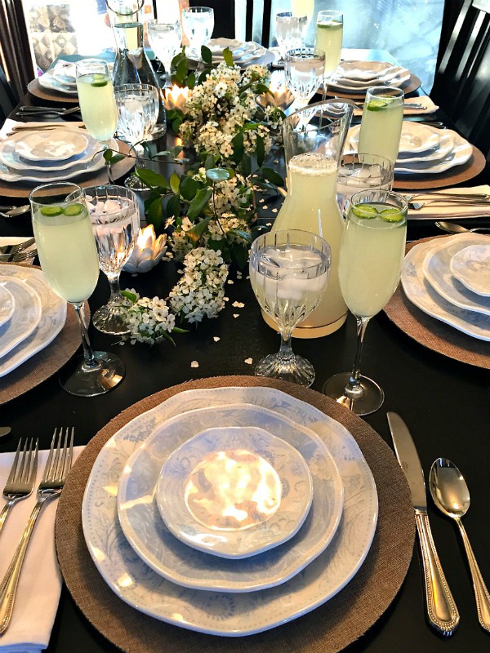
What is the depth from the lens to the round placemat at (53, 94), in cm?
156.7
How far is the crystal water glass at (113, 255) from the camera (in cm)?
78.6
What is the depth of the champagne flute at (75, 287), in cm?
66.6
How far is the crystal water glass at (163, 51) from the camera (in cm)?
145.2
